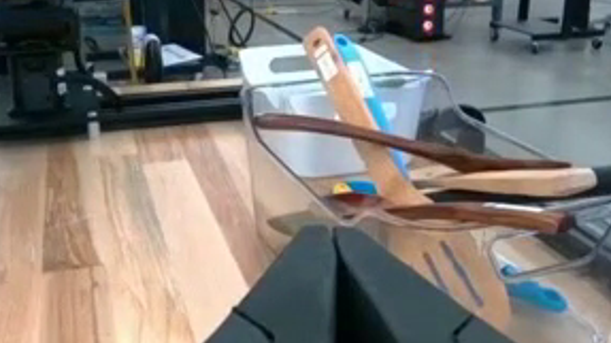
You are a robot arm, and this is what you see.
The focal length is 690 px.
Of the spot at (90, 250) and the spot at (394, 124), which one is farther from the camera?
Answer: The spot at (394, 124).
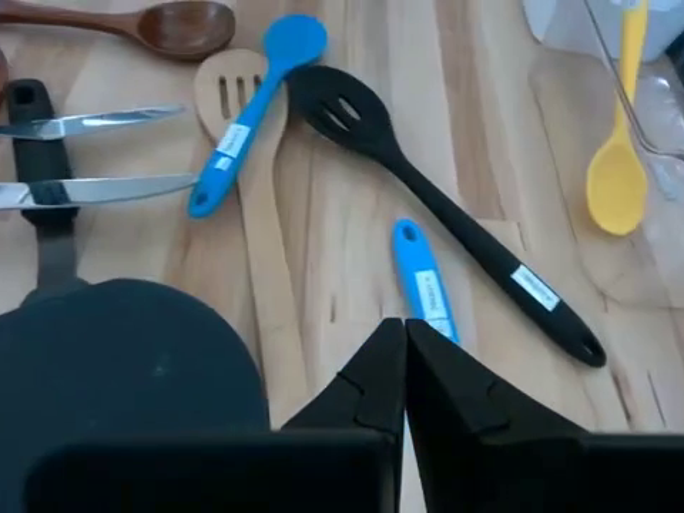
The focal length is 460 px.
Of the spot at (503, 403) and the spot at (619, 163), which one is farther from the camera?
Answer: The spot at (619, 163).
